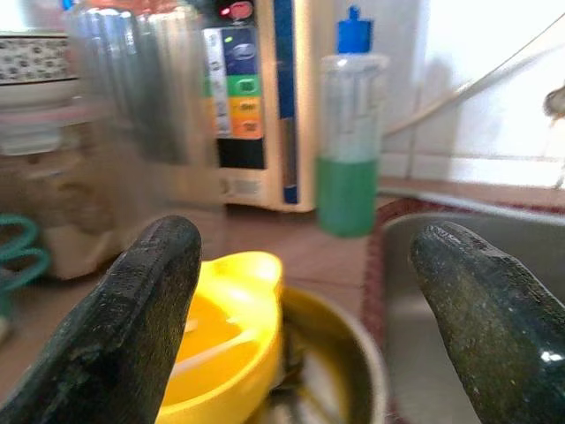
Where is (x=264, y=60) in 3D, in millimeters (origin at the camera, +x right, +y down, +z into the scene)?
(-18, -133, 311)

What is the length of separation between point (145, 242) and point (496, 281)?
7.6cm

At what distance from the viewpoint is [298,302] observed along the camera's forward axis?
23.6 centimetres

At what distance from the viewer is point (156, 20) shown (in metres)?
0.234

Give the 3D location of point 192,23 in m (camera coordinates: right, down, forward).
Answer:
(-0.068, -0.139, 0.259)

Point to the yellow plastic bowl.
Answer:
(211, 340)

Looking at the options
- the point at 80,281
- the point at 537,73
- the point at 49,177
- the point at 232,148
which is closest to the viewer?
the point at 49,177

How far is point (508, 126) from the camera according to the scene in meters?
0.447

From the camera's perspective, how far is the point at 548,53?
40.6cm

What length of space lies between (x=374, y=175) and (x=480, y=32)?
0.239 metres

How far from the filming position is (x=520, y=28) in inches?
15.83

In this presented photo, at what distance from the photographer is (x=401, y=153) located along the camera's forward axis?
493 mm

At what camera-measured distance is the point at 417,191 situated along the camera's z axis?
1.442ft

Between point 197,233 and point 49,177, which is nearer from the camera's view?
point 197,233

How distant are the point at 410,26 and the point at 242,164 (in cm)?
27.6

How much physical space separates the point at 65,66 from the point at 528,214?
0.476 meters

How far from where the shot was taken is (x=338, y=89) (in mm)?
300

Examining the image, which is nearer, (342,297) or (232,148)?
(342,297)
